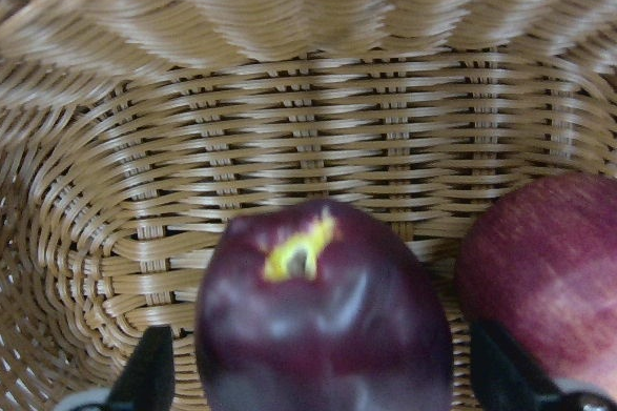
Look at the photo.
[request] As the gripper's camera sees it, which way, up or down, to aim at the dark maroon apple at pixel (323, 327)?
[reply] up
